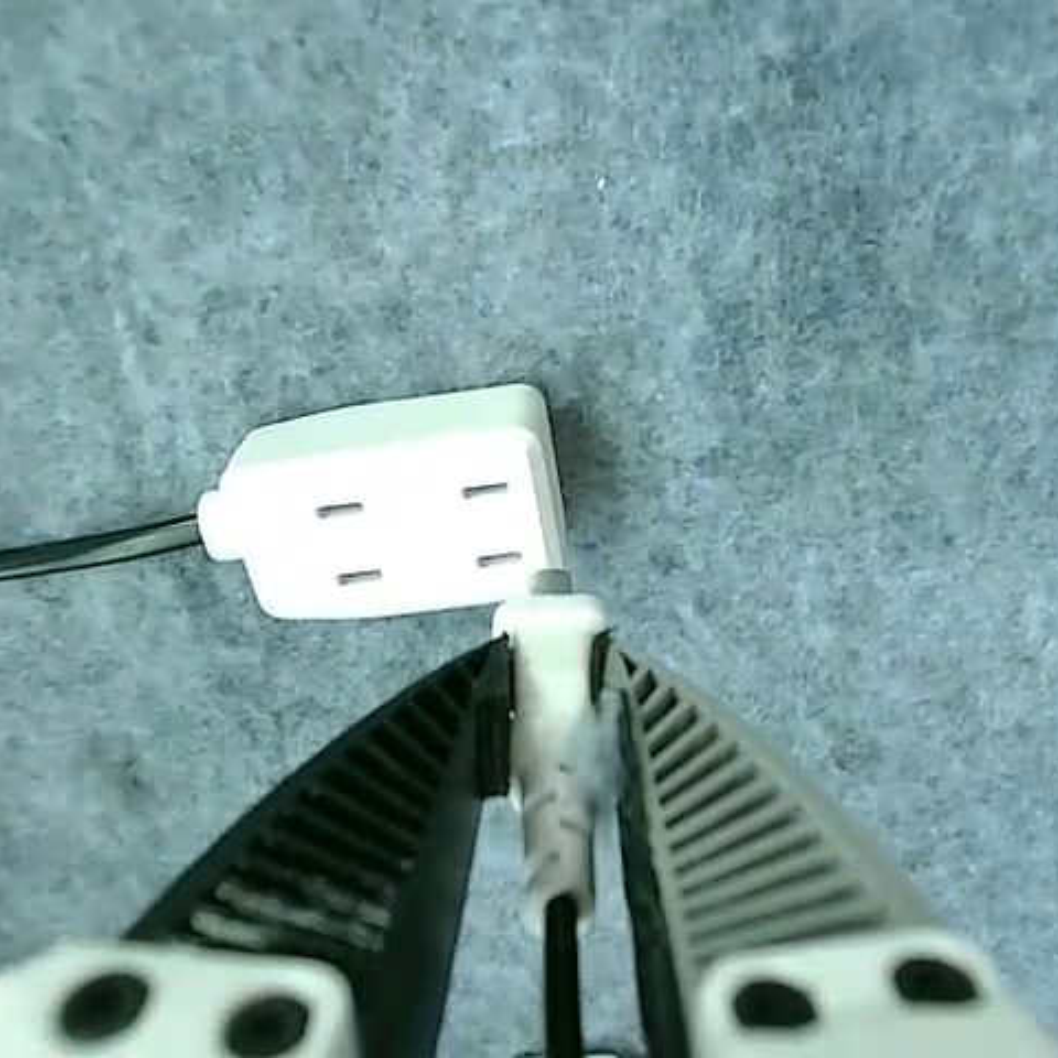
**Question:** need width of the loose white plastic outlet block
[centimetres]
**Answer:** Around 3.3 centimetres, I'd say.

**Question:** What's the biggest dimension of the loose white plastic outlet block in centimetres?
**Answer:** Somewhere around 5.6 centimetres.

**Question:** The loose white plastic outlet block is how far from the camera in centimetres?
**Answer:** Somewhere near 14.7 centimetres.

**Question:** What's the camera depth reading for the small white two-prong plug in centimetres?
**Answer:** I'd say 12.1 centimetres.

